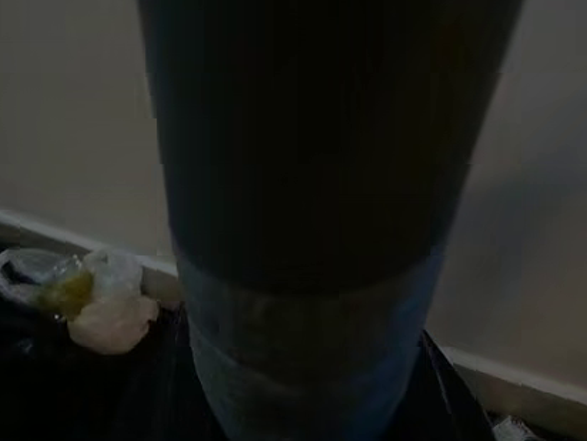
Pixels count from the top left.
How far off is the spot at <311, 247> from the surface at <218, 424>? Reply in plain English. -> Straight line: 26 mm.
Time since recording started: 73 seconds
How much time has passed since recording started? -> 73 seconds have passed since recording started.
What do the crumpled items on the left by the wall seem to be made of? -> They seem to be made of thin plastic, like plastic bags.
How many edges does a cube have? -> A cube has 12 edges.
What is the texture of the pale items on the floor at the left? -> Crumpled and wrinkled
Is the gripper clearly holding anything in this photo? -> No gripper fingers can be clearly made out, so it isn't plain whether anything is being held.
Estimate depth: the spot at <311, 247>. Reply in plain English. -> Somewhere near 53 mm.
